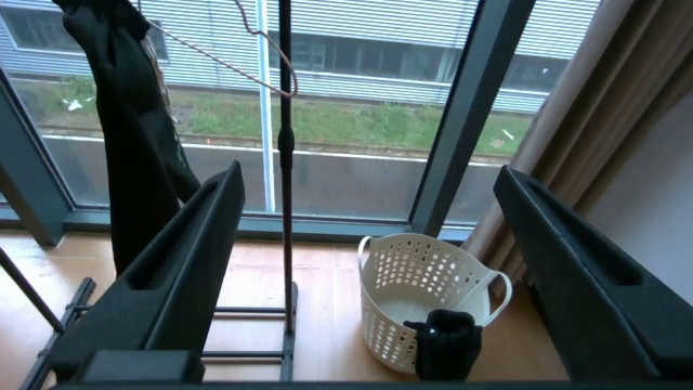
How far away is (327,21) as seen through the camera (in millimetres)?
1159

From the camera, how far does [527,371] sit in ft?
3.942

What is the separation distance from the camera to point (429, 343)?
3.138 feet

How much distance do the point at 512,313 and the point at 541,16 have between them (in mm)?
1078

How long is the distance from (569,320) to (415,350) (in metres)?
0.996

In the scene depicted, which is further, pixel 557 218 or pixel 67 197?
pixel 67 197

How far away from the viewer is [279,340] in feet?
4.007

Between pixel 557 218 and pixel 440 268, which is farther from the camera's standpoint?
pixel 440 268

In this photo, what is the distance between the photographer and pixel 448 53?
4.110 ft

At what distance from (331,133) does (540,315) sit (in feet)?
3.646

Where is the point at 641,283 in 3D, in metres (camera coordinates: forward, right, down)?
(0.119, 0.102, 0.031)

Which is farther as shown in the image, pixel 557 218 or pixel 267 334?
pixel 267 334

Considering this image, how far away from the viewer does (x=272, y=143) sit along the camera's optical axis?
1.459m

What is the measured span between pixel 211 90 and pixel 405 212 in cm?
103.6

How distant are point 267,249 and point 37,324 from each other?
32.09 inches

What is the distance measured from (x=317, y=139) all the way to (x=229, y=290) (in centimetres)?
69.6

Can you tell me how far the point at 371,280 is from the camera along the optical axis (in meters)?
1.293

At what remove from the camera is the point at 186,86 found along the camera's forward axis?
4.183 feet

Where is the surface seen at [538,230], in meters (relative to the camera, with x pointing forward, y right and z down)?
(0.157, 0.087, 0.016)

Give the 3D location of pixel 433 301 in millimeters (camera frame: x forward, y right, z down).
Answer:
(1345, 344, 414)

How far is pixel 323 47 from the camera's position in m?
1.214
